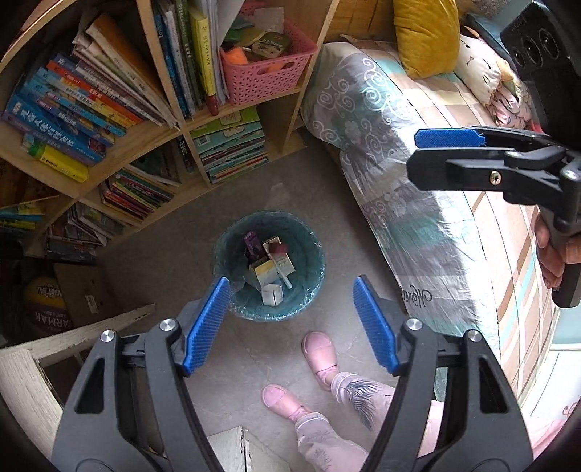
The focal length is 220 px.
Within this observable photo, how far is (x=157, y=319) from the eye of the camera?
2.050 feet

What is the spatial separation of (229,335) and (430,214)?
2.267ft

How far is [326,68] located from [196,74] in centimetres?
34.1

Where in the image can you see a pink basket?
(261,73)

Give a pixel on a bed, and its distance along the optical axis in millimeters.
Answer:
(388, 187), 529 millimeters

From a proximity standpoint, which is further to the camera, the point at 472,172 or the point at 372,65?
the point at 372,65

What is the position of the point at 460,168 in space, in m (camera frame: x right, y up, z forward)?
(0.067, 0.023, 0.068)

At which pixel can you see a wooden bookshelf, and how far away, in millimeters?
[153, 131], 372 millimeters

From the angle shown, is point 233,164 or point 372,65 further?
point 233,164

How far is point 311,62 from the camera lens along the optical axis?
0.381 metres

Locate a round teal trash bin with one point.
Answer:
[232, 254]

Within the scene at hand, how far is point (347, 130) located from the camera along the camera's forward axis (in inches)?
21.99

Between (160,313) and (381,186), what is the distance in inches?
31.34

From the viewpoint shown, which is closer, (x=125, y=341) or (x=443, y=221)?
(x=125, y=341)

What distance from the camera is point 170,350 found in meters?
0.064

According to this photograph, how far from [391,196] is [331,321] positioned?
0.478 meters

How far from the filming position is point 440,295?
1.645 feet

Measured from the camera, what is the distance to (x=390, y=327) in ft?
0.248

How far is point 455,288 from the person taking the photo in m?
0.443

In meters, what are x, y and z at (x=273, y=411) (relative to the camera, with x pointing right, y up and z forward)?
(-0.064, -0.677, 0.615)

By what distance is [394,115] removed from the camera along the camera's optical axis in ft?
1.358
